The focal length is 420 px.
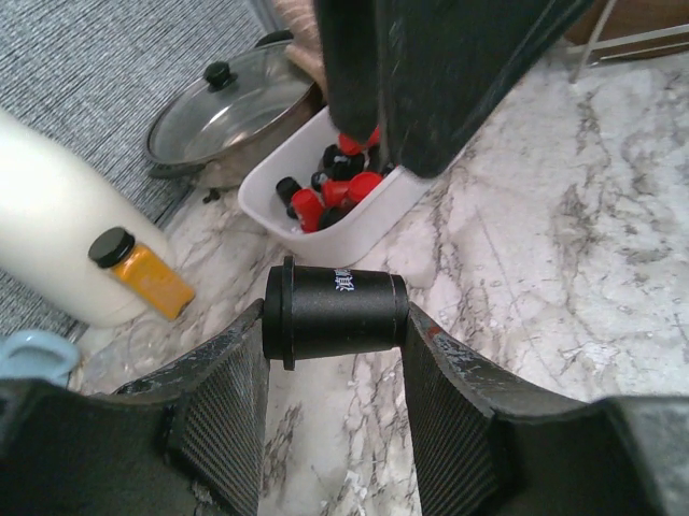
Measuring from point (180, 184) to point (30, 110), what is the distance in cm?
19.7

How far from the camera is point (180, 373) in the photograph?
0.084m

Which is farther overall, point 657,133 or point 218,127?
point 218,127

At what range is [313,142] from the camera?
0.491m

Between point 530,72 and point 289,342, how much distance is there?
1.688 feet

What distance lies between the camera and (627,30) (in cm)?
42.4

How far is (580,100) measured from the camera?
17.43 inches

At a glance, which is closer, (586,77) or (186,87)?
(586,77)

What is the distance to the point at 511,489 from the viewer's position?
5.6 cm

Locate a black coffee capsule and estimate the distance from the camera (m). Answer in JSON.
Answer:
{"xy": [336, 312], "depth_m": 0.124}

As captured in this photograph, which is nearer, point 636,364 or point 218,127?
point 636,364

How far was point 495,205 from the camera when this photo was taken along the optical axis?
0.395m

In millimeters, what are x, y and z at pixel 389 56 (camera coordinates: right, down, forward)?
(9, -42, 87)

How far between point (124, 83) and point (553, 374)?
63.2cm

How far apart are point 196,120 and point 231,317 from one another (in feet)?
1.124

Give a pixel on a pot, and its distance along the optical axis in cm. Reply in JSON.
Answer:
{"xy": [231, 108], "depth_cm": 62.4}

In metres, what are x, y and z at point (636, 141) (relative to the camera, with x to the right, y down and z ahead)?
(0.269, -0.109, 0.384)

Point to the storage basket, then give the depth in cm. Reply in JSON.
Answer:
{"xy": [366, 230], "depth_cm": 38.4}

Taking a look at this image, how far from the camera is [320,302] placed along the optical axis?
123 millimetres

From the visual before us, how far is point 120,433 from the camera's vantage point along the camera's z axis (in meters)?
0.048
